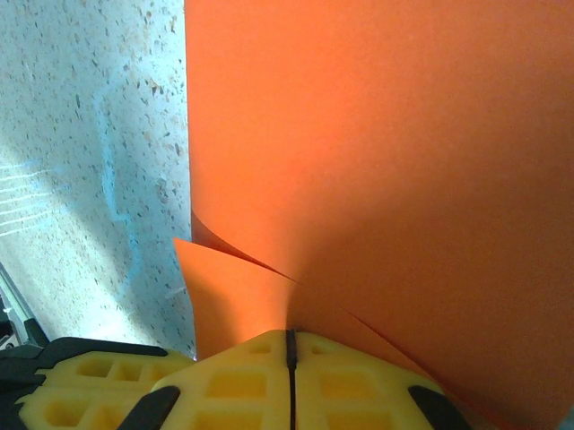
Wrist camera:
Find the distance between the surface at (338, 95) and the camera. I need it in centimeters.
6.4
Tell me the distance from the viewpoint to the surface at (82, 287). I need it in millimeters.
227
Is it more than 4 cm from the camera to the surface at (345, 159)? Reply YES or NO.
YES
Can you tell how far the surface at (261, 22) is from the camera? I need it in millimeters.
70
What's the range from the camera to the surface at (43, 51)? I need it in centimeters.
15.2
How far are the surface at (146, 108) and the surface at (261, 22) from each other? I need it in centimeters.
5.5
